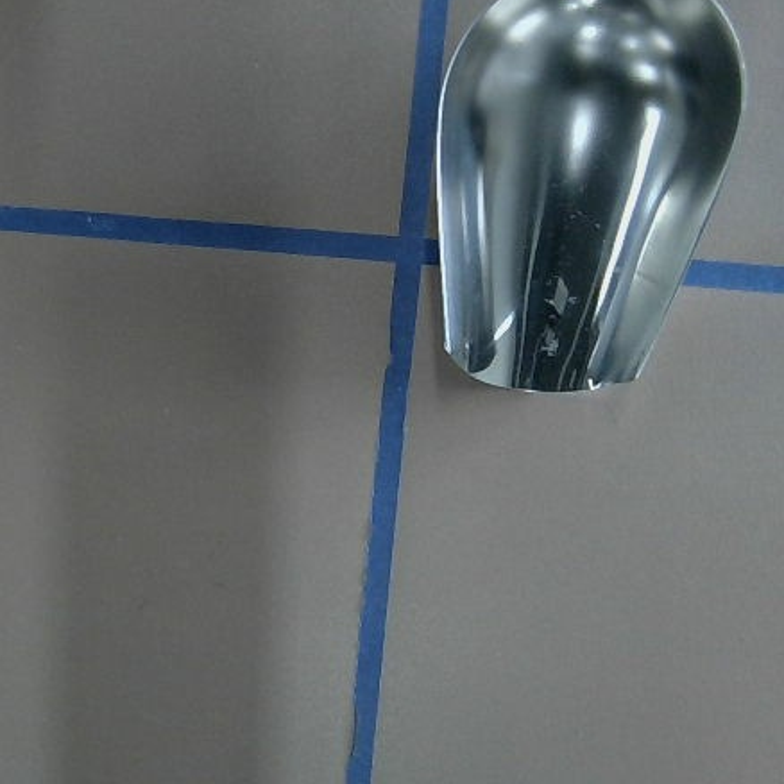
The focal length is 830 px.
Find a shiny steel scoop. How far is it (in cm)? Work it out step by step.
Position in the image: (593, 99)
Edges: (440, 119), (713, 198)
Size in the image = √((713 − 440)² + (198 − 119)²) = 284 px
Real size ≈ 9.4 cm
Depth = focal length × real size ÷ size in the image = 830 × 9.4 ÷ 284 = 27.5 cm
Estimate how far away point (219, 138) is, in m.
0.322
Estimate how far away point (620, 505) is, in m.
0.318
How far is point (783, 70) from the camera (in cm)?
30.3
